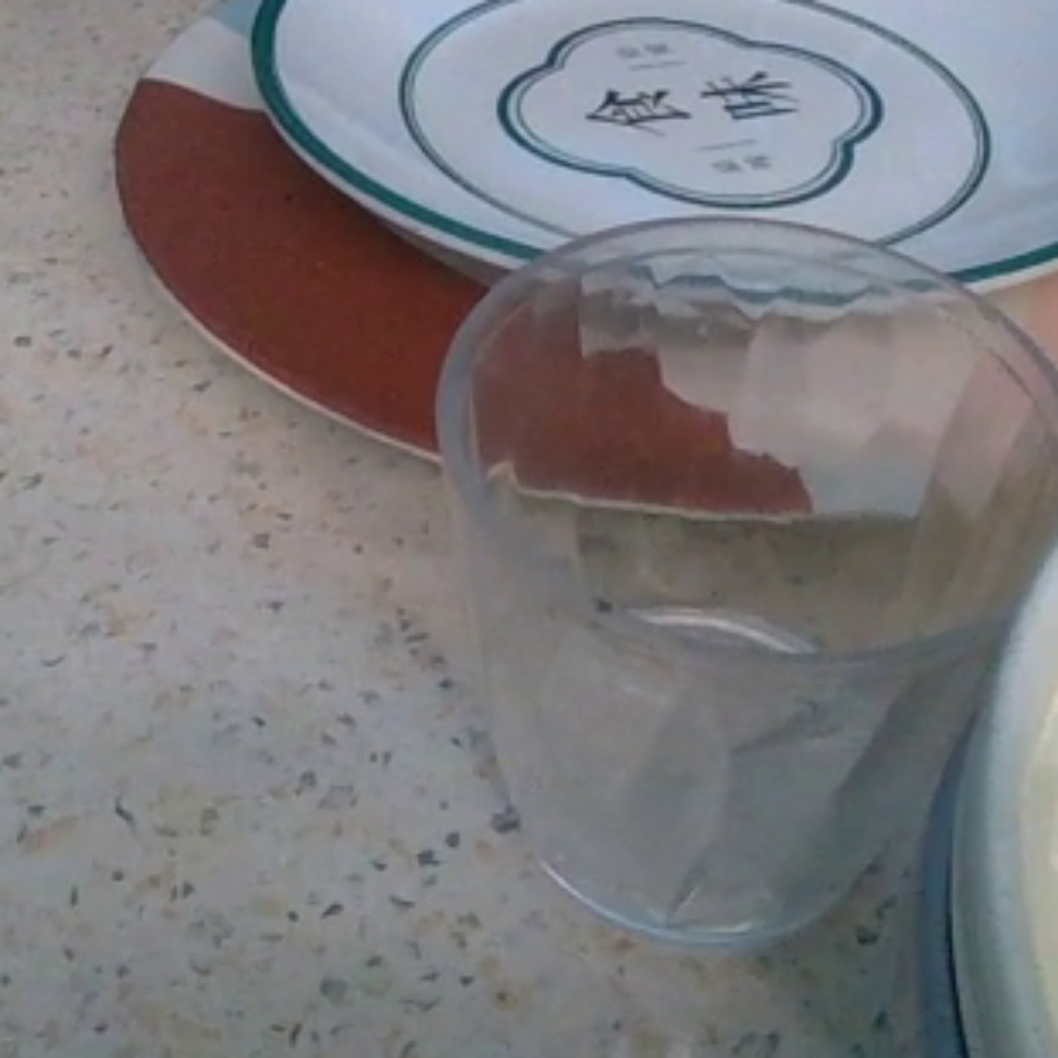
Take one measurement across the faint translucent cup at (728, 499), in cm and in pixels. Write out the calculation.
Real size ≈ 9.3 cm
Endpoints: (547, 866), (855, 244)
Apparent size = sqrt((855 - 547)^2 + (866 - 244)^2) = 694 px
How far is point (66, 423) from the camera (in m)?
0.253
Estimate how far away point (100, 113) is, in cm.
33.9
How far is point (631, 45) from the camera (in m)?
0.325
